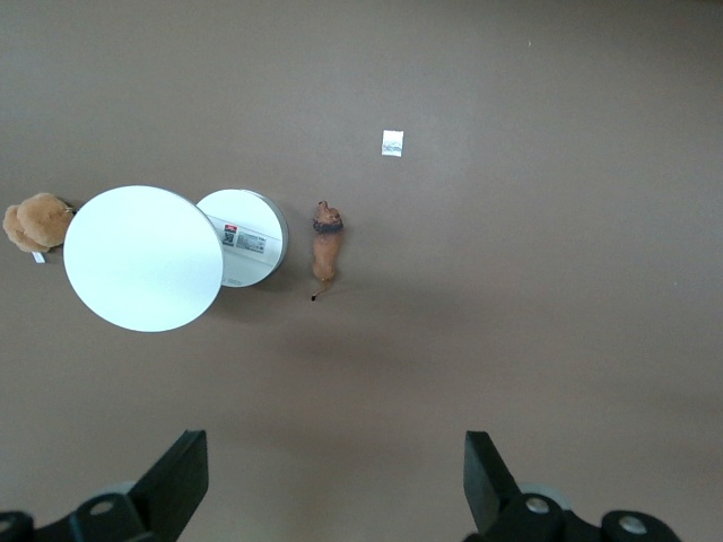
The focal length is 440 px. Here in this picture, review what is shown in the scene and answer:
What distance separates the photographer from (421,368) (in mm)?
583

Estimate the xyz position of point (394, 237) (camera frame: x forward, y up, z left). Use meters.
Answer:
(0.552, 0.048, -0.037)

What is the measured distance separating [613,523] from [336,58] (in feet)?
1.734

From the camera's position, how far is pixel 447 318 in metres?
0.570

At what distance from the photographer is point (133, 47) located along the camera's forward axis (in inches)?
20.23

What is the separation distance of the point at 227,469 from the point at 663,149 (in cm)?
70.7

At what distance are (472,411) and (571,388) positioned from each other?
13.5 centimetres

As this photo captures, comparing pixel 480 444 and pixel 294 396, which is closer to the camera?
pixel 480 444

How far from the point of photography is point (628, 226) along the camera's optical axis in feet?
1.791

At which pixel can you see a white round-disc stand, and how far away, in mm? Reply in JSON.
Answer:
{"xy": [142, 258], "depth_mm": 335}

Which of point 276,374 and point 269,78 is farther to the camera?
point 276,374

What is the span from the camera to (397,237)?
1.810 ft

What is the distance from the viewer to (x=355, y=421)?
598mm

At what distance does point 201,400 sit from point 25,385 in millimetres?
243

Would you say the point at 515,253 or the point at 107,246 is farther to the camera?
the point at 515,253

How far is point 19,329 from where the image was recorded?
0.579m

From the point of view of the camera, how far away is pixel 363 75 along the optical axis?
20.35 inches

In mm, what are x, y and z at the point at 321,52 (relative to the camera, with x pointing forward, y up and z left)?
(512, 263, 51)
